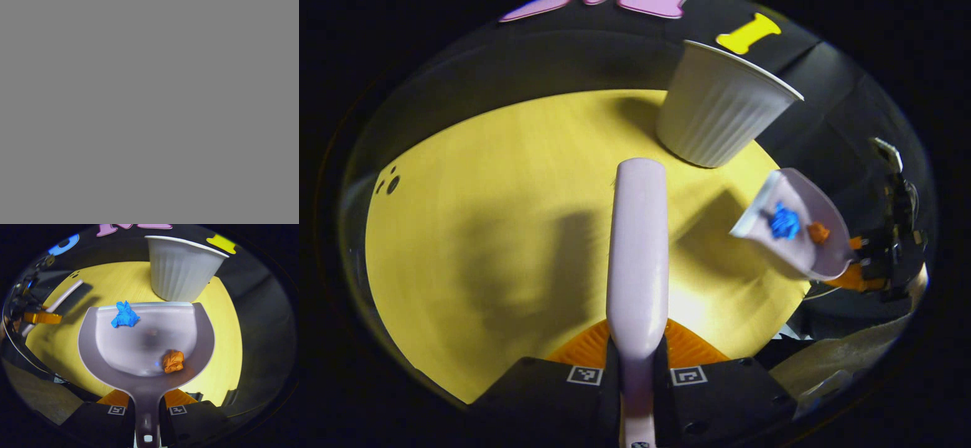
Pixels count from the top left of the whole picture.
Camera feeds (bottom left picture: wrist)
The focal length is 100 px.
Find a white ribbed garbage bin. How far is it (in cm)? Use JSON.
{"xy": [181, 270], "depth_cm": 15.1}
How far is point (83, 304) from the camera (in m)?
0.317
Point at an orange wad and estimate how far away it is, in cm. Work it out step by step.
Position in the image: (174, 361)
Edge pixels: (162, 363), (184, 358)
Size in pixels = sqrt((184 - 162)^2 + (363 - 358)^2) = 23 px
Actual size: about 3.3 cm
Depth = focal length * actual size / size in pixels = 100 * 3.3 / 23 = 14.3 cm
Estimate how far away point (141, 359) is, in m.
0.155
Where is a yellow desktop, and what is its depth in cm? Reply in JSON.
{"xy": [221, 348], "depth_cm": 23.6}
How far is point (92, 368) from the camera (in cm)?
11.7
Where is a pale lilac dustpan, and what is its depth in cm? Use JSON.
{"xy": [146, 373], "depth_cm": 14.6}
